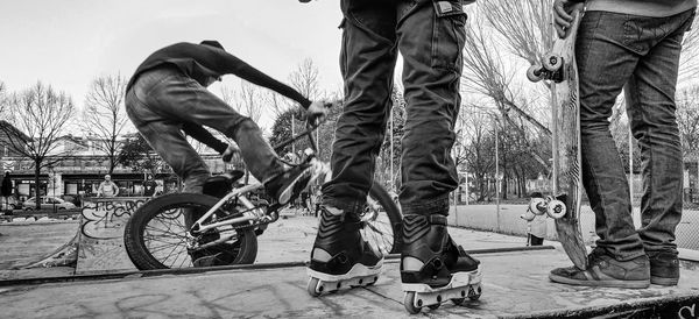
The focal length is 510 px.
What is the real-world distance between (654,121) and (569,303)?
34.6 inches

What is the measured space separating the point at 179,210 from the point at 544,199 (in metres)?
1.95

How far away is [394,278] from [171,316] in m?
0.76

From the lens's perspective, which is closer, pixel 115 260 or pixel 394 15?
pixel 394 15

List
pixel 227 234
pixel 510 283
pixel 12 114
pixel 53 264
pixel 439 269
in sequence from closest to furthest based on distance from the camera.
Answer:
1. pixel 439 269
2. pixel 510 283
3. pixel 227 234
4. pixel 53 264
5. pixel 12 114

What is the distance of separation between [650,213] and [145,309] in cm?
164

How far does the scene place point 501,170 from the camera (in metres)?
37.9

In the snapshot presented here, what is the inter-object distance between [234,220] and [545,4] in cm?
1141

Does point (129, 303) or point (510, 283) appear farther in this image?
point (510, 283)

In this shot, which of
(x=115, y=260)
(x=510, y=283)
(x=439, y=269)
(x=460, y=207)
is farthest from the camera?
(x=460, y=207)

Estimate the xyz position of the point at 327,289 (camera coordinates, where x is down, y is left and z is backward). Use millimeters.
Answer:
(363, 60, -1418)

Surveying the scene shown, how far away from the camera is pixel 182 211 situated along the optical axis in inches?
113

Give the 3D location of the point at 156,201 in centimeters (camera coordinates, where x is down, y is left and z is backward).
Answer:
(23, 104, -274)

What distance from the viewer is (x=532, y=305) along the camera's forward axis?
1224 mm

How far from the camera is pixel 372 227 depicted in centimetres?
354

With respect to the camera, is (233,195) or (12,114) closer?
(233,195)

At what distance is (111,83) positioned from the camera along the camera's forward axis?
23719mm

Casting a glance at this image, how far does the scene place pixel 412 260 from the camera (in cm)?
124

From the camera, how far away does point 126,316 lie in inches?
46.4

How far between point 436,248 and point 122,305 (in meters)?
0.81

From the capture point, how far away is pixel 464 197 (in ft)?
113

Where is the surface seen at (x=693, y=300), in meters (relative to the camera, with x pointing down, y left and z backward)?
(0.38, -0.92, -1.36)

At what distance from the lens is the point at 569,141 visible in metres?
1.75
